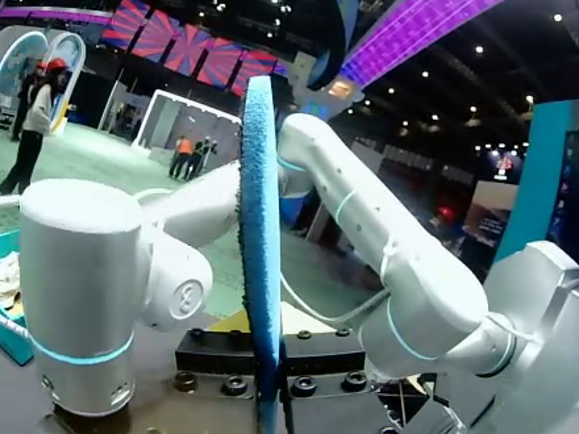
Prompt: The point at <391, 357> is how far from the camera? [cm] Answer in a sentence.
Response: I'd say 33 centimetres.

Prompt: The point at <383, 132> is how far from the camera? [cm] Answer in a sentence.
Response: I'd say 660 centimetres.

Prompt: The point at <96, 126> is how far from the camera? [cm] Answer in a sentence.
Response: I'd say 611 centimetres.

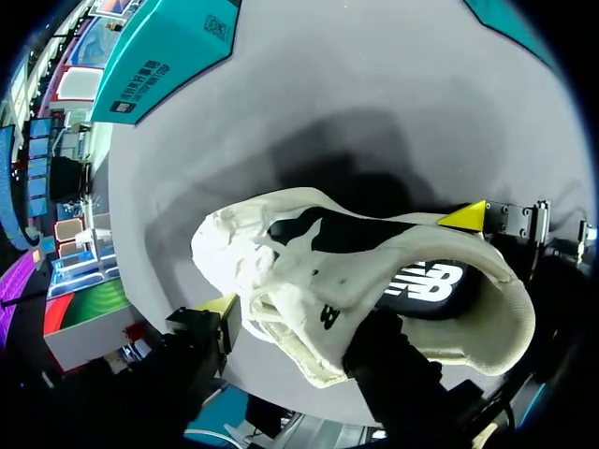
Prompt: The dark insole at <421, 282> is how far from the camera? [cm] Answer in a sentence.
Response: I'd say 11 centimetres.

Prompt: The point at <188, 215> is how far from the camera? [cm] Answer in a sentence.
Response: I'd say 27 centimetres.

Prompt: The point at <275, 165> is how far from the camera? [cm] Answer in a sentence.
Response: I'd say 19 centimetres.

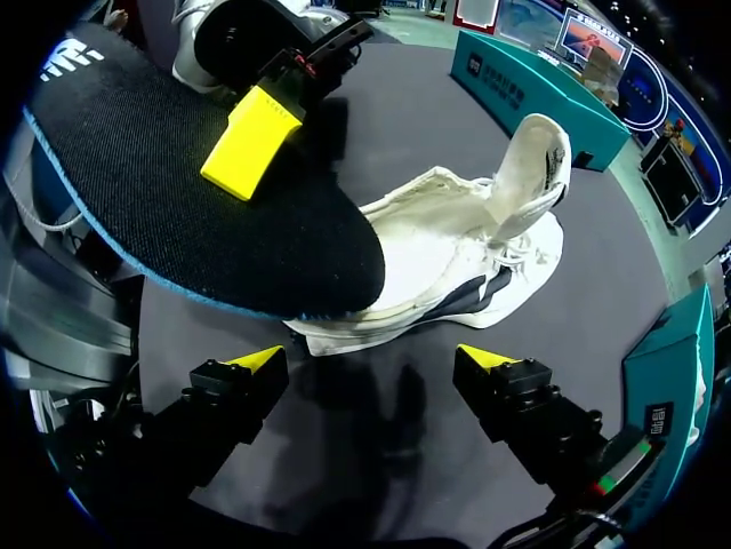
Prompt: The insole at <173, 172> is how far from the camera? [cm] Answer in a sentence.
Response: I'd say 5 centimetres.

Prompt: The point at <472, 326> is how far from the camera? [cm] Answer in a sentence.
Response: I'd say 20 centimetres.

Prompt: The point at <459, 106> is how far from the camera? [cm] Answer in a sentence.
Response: I'd say 38 centimetres.

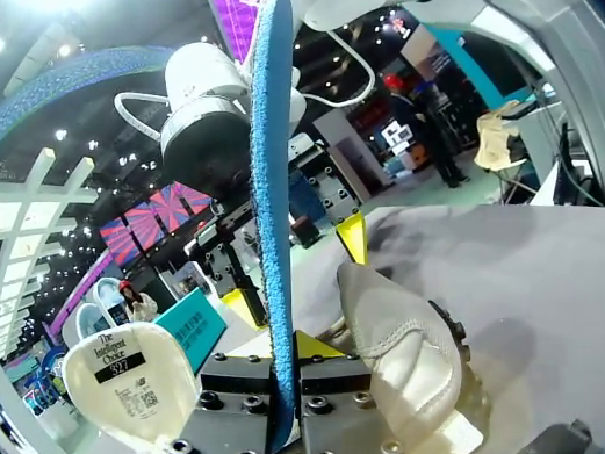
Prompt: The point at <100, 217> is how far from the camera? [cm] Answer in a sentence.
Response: I'd say 535 centimetres.

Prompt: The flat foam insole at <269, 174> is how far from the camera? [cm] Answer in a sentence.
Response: I'd say 7 centimetres.

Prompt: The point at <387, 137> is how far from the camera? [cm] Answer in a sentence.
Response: I'd say 543 centimetres.

